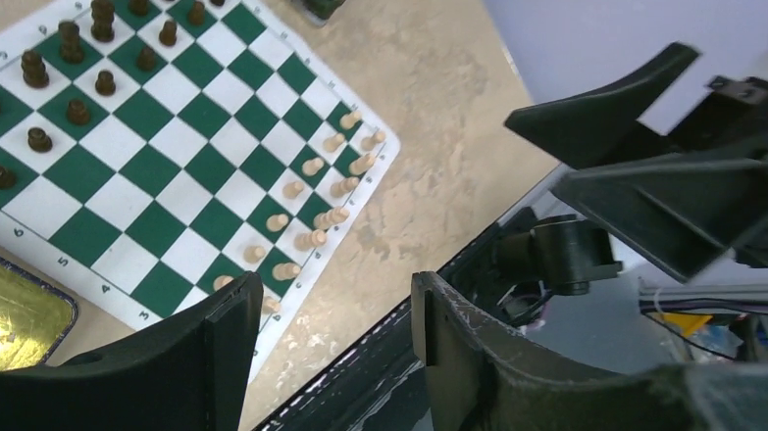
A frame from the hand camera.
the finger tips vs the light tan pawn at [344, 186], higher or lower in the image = lower
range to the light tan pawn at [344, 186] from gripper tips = 294 mm
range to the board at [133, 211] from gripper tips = 279 mm
